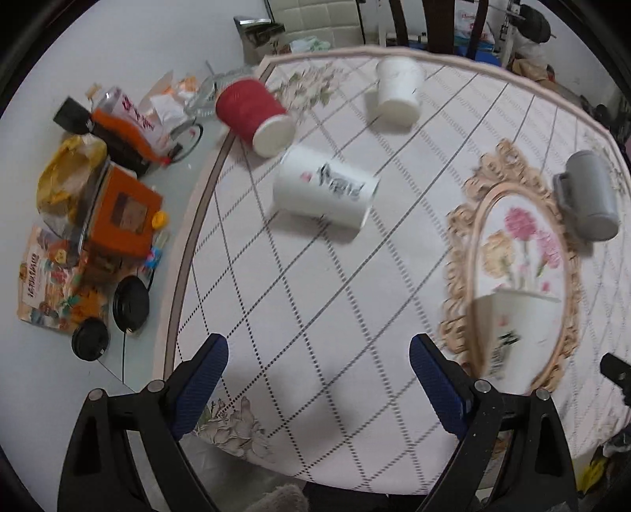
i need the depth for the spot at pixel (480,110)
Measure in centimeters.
24.7 cm
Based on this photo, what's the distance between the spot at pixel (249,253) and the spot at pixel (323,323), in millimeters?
116 mm
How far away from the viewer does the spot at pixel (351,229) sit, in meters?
0.251 m
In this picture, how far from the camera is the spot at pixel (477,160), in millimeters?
234 mm
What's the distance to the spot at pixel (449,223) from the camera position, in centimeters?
22.8 cm
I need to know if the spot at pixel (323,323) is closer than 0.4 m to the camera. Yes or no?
yes
